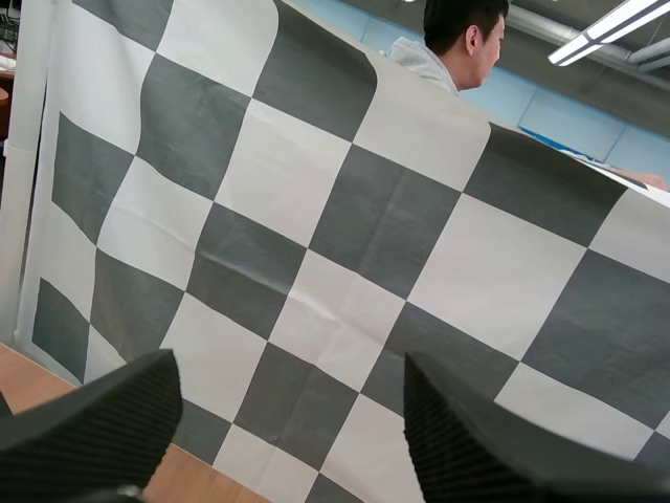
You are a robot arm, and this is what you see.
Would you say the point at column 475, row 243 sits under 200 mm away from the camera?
nope
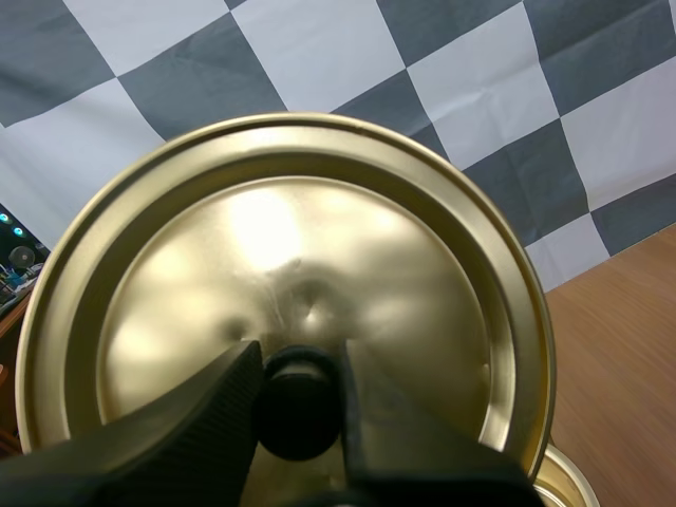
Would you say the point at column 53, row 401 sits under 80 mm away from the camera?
nope
